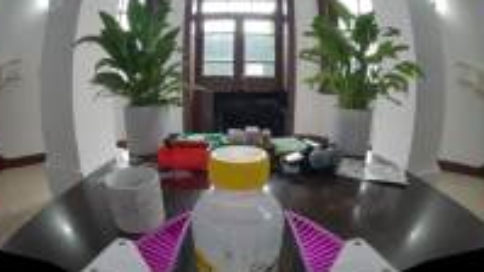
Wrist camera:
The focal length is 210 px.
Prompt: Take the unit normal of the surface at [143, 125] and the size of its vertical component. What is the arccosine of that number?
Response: Approximately 85 deg

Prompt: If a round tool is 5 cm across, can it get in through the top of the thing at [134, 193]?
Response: Yes

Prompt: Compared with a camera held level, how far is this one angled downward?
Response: Approximately 13 deg

